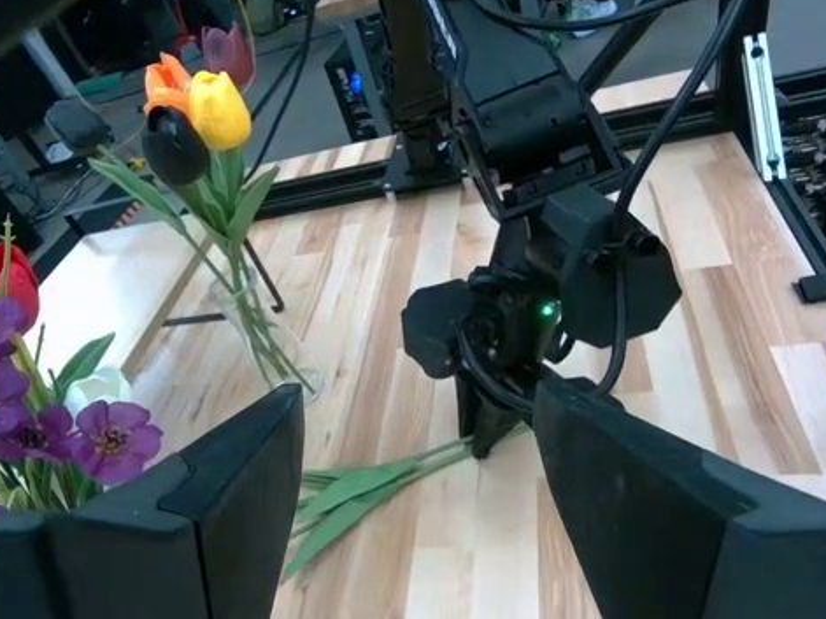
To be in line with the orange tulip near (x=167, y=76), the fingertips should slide 13.7 centimetres to the left.
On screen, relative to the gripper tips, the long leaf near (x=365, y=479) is lower.
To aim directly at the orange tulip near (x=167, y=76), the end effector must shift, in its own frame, up.
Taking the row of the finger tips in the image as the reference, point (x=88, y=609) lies below it.
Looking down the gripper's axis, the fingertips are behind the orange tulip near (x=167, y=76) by 27.9 centimetres.
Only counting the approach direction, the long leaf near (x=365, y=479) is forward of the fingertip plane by 28.9 centimetres.
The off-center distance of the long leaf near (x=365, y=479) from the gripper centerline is 1.6 centimetres to the left.
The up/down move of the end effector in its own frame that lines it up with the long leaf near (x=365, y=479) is 23.2 centimetres down.
